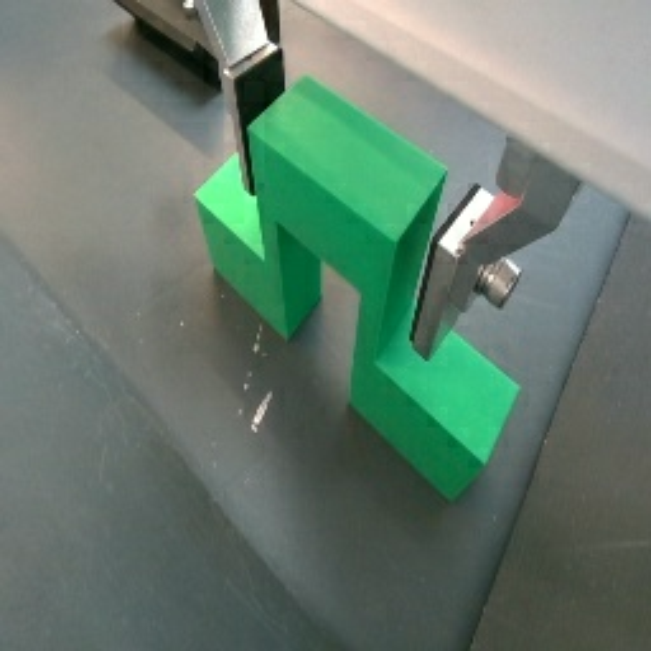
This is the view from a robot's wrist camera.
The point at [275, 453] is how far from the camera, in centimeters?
19.2 cm.

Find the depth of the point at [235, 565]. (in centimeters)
Approximately 15.4 cm.

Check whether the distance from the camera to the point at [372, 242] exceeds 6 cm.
yes

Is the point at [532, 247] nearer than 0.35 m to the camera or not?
yes

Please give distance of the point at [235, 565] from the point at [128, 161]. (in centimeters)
Somewhere around 22.0 cm.

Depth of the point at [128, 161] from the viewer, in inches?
Maybe 10.8 in.

